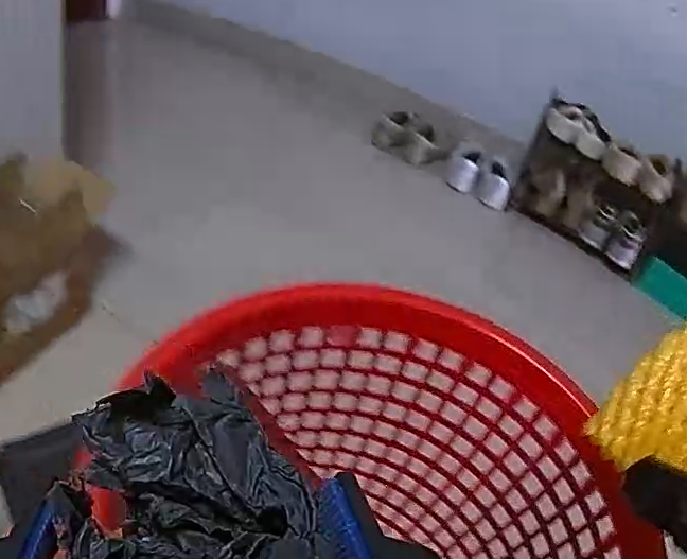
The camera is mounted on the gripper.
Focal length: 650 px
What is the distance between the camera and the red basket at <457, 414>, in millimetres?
Estimated at 287mm.
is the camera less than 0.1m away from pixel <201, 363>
no
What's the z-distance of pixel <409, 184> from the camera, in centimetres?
Depth: 165.4cm.
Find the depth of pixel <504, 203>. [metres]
Estimated at 1.664m.
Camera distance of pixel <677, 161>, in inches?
Depth: 63.4in.
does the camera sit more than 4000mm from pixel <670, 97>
no
